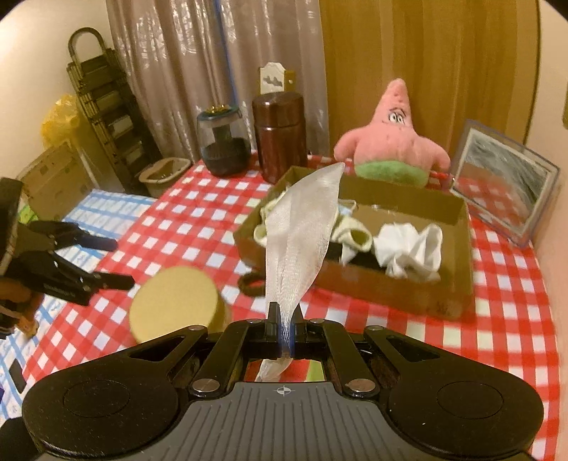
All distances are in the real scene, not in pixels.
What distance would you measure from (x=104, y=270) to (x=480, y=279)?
684mm

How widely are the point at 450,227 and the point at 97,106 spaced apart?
7.580 feet

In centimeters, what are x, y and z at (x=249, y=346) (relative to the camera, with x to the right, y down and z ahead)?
(-1.2, 3.5, 8.8)

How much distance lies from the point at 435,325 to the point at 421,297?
54 millimetres

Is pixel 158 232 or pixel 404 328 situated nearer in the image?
pixel 404 328

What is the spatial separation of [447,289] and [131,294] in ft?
1.565

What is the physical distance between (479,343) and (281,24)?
156.7 centimetres

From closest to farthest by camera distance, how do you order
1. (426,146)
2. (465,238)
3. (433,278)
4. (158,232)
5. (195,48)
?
(433,278), (465,238), (426,146), (158,232), (195,48)

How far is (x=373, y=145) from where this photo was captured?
0.456m

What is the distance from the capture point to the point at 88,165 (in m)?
1.513

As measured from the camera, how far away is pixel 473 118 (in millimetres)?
434

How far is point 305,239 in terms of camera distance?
14.2cm

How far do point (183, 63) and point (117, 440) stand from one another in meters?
1.964

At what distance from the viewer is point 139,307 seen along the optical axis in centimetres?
22.1

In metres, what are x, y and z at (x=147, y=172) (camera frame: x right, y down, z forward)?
(-1.119, -0.600, 1.928)

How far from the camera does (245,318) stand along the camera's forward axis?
35.9 cm

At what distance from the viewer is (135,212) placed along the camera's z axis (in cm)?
108.4

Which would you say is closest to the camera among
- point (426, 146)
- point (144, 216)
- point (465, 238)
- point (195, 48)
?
point (465, 238)

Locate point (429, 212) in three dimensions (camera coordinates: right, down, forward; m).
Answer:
(0.268, -0.059, 0.433)

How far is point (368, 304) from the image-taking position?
1.129 feet

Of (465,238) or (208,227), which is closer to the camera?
(465,238)

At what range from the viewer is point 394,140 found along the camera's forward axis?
17.02 inches

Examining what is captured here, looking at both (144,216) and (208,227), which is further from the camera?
(144,216)
